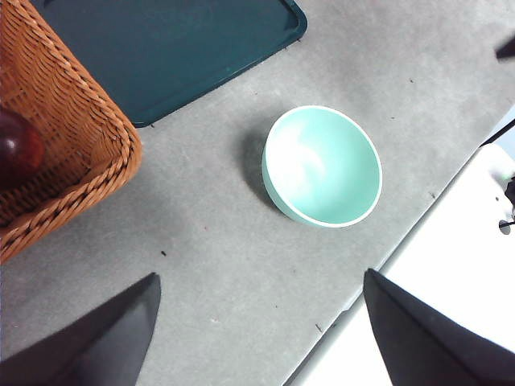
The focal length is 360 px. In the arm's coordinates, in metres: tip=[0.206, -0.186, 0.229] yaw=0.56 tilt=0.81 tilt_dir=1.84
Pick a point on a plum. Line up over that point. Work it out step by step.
Plum: pixel (16, 148)
Where the gripper would land: (194, 322)
Offset right in the image ≈ -0.134 m
Offset up in the image ≈ 0.104 m
Image right, in the arm's axes = (cos(yaw), sin(yaw)) = (cos(0.56), sin(0.56)) = (0.847, 0.531)
Image up, in the arm's axes = (-sin(yaw), cos(yaw)) = (-0.531, 0.847)
Move = offset right × image right + offset up × image up = -0.134 × (0.847, 0.531) + 0.104 × (-0.531, 0.847) = (-0.169, 0.017) m
Goal = tip + move = (0.206, -0.186) + (-0.169, 0.017) = (0.037, -0.169) m
Length of the move = √((-0.169)² + 0.017²) = 0.170 m
Lined up before the move (within 0.02 m)? 0.170 ≥ 0.02, so no
